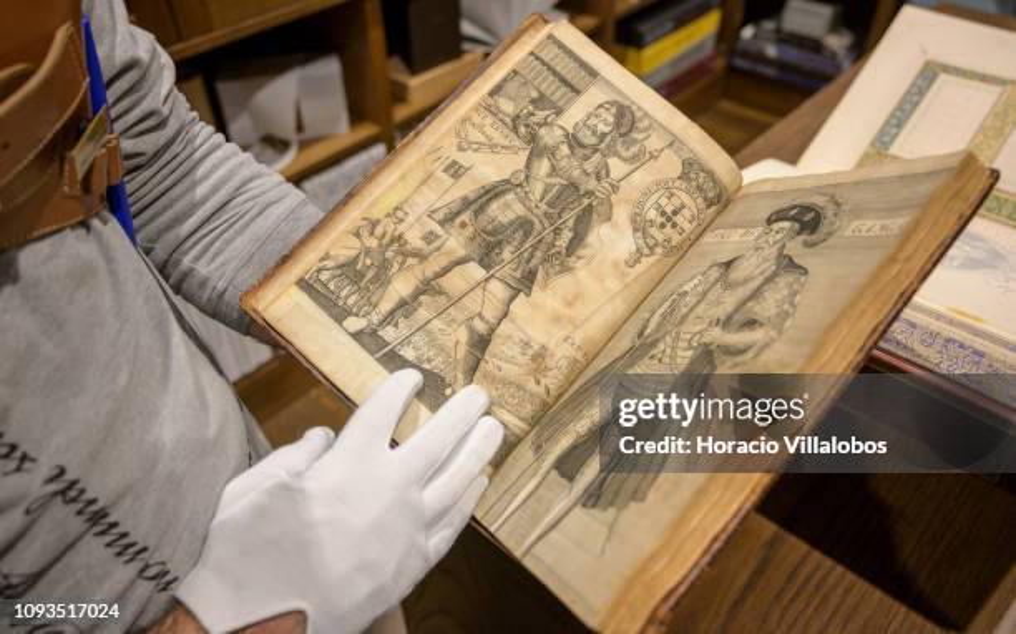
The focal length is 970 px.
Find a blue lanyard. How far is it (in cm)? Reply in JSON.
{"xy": [97, 107], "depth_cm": 58.0}
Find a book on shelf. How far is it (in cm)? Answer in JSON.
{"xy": [792, 55], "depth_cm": 178.3}
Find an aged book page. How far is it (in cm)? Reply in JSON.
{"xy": [505, 231], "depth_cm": 67.8}
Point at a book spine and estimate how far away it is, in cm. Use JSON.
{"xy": [792, 57], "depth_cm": 178.4}
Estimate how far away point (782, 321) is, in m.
0.596
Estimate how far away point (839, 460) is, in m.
0.815
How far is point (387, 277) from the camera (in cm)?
67.2
